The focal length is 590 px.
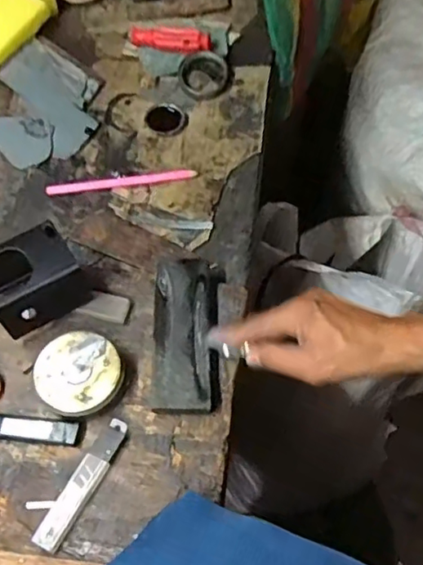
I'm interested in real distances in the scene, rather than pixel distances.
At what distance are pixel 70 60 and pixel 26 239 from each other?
302 millimetres

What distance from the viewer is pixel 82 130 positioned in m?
0.693

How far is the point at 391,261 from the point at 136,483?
0.578 m

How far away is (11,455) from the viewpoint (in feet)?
1.596

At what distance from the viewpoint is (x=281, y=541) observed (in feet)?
1.351

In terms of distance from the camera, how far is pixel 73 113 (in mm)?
703

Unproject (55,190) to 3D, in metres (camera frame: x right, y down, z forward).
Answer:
(-0.160, -0.088, 0.652)

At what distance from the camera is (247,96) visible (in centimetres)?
71.2

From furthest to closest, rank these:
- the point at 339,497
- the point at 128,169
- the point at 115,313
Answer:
the point at 339,497 → the point at 128,169 → the point at 115,313

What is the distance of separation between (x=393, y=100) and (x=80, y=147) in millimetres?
474

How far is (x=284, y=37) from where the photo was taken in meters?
0.721

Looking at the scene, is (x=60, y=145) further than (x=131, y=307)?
Yes

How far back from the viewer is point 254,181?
25.28 inches

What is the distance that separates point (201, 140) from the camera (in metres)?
0.682

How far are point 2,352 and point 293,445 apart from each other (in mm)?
924

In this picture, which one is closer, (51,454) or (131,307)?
(51,454)

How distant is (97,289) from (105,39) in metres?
0.346

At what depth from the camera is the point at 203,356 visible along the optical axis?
51.5cm

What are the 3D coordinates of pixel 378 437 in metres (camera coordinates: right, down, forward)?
(0.392, 0.361, 1.319)

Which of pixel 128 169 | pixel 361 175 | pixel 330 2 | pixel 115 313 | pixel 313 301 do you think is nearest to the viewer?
pixel 313 301

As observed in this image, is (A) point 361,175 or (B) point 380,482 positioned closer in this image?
(A) point 361,175

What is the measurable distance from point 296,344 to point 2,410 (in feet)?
0.863

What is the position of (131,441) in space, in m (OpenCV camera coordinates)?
(-0.069, 0.136, 0.486)
